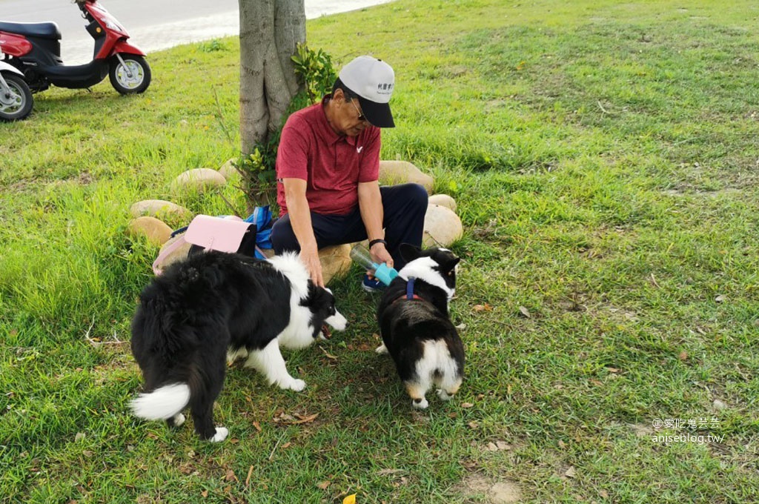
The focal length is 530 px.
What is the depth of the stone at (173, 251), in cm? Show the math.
Edge pixels: (152, 269), (190, 244)
True size ≈ 29.8 cm
Size in the image = sqrt((190 - 152)^2 + (269 - 244)^2) = 45 px
Distance = focal length * true size / size in the image = 530 * 29.8 / 45 = 351.0 cm
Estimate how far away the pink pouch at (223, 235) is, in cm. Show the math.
Edge pixels: (184, 233), (254, 238)
True size ≈ 42.6 cm
Size in the image = sqrt((254 - 184)^2 + (238 - 233)^2) = 70 px
Distance = focal length * true size / size in the image = 530 * 42.6 / 70 = 322.5 cm
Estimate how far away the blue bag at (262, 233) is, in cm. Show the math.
Edge pixels: (256, 206), (269, 251)
True size ≈ 30.7 cm
Size in the image = sqrt((269 - 256)^2 + (251 - 206)^2) = 47 px
Distance = focal length * true size / size in the image = 530 * 30.7 / 47 = 346.2 cm
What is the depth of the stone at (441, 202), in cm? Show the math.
Edge pixels: (428, 197), (457, 205)
True size ≈ 24.7 cm
Size in the image = sqrt((457 - 428)^2 + (205 - 197)^2) = 30 px
Distance = focal length * true size / size in the image = 530 * 24.7 / 30 = 436.4 cm
